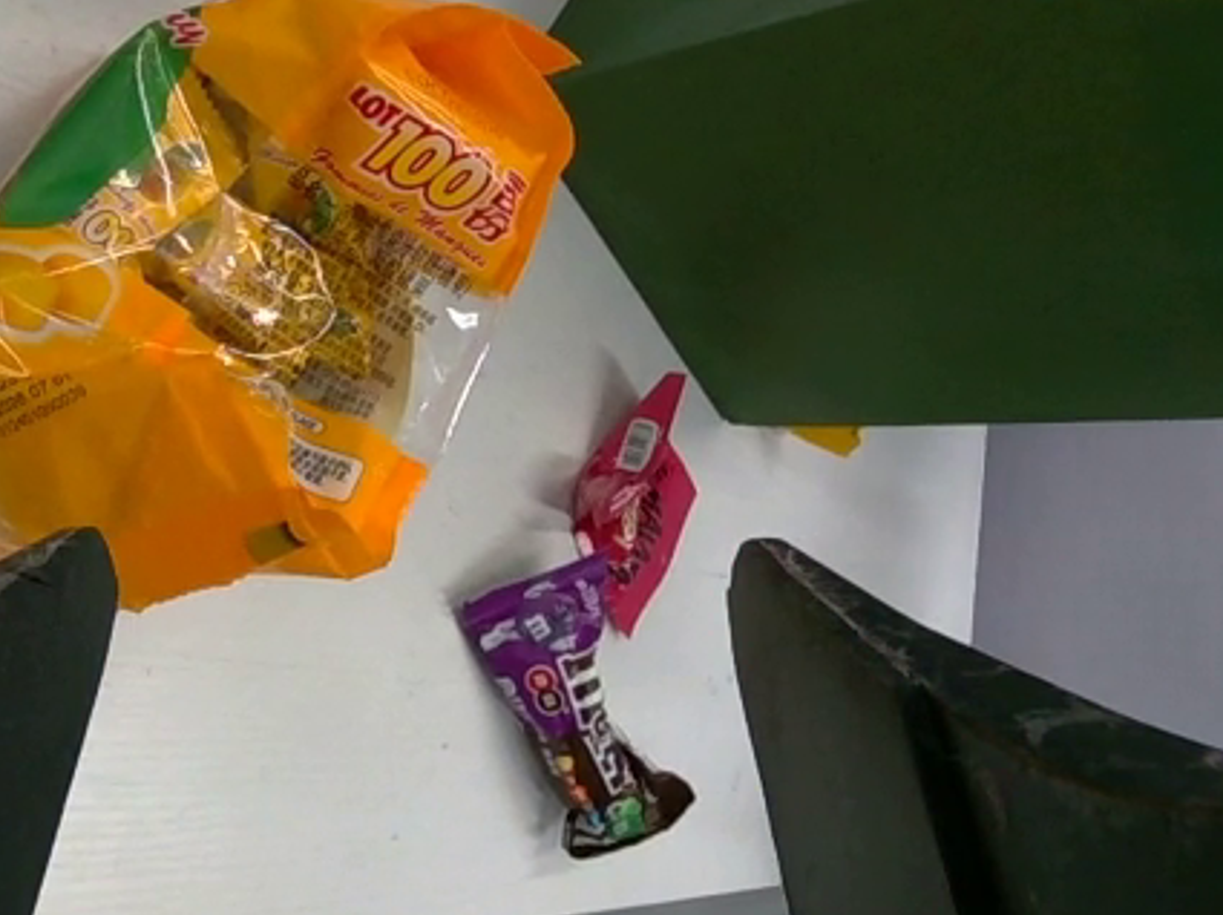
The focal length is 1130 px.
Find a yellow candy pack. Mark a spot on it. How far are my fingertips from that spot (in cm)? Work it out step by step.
Where the fingertips would meet: pixel (415, 561), depth ≈ 14.9 cm
Yellow candy pack: pixel (205, 335), depth ≈ 25.6 cm
Forward = object depth - fingertip depth = 25.6 - 14.9 = 10.7 cm
Right of the fingertips ≈ -5.1 cm
Down from the fingertips ≈ -3.9 cm
Straight-line distance = √(forward² + right² + down²) = √(10.7² + (-5.1)² + (-3.9)²) = 12.5 cm
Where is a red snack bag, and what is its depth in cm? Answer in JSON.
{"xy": [634, 493], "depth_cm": 45.9}
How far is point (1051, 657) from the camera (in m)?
0.813
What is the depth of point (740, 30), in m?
0.368
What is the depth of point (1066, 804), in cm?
6.6
